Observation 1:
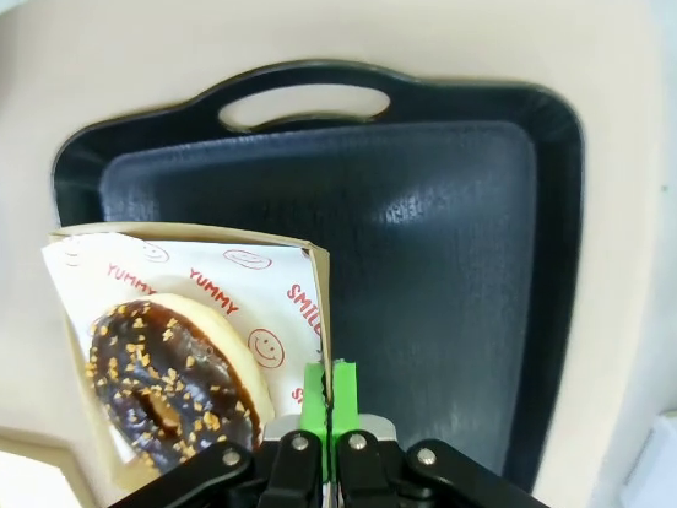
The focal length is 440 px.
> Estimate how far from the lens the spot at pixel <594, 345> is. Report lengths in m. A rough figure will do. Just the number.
0.27
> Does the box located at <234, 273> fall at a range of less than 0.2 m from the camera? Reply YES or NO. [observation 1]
YES
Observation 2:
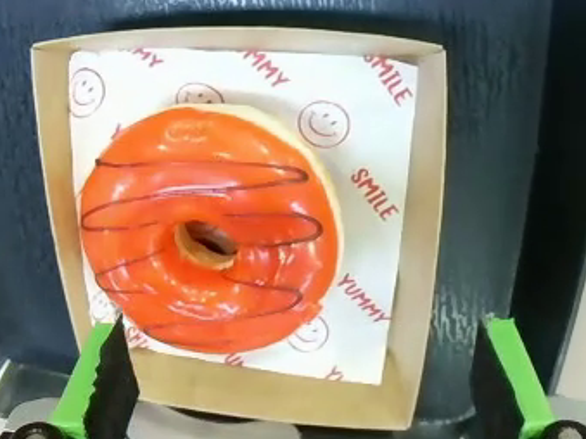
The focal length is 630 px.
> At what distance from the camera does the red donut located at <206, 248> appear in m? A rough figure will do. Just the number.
0.21
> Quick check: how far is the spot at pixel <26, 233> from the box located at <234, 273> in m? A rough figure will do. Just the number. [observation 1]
0.20
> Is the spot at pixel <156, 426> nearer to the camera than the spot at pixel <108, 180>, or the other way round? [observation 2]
spot at pixel <108, 180>
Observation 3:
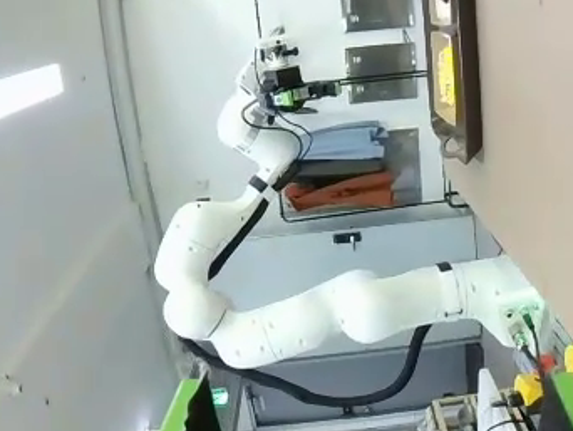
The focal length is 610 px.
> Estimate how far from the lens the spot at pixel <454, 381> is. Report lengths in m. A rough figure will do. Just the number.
4.59
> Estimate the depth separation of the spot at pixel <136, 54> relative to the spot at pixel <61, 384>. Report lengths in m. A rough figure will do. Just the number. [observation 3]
1.45
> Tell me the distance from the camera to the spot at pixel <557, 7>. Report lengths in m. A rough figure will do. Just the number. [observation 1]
0.21
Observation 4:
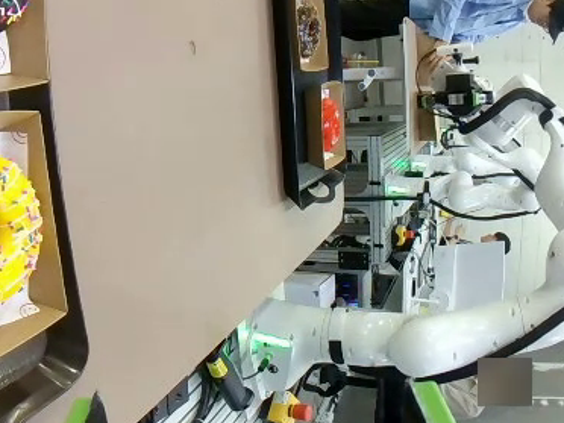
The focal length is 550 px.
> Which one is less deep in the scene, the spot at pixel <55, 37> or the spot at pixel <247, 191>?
spot at pixel <55, 37>
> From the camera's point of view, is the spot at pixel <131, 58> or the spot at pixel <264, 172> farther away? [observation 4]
spot at pixel <264, 172>
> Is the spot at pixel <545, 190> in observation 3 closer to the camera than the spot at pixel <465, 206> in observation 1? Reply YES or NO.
NO
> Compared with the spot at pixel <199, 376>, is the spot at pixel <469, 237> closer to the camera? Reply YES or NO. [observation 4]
NO
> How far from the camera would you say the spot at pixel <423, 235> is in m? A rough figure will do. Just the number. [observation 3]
4.50
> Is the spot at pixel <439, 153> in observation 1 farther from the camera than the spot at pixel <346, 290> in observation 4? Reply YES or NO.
NO
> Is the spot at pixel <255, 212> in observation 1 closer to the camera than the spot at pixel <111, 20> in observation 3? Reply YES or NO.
YES
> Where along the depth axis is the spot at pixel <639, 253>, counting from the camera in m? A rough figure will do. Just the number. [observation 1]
0.25
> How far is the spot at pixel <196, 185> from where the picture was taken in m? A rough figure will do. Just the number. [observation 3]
4.70
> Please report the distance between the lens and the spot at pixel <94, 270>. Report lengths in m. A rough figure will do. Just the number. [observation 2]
0.22
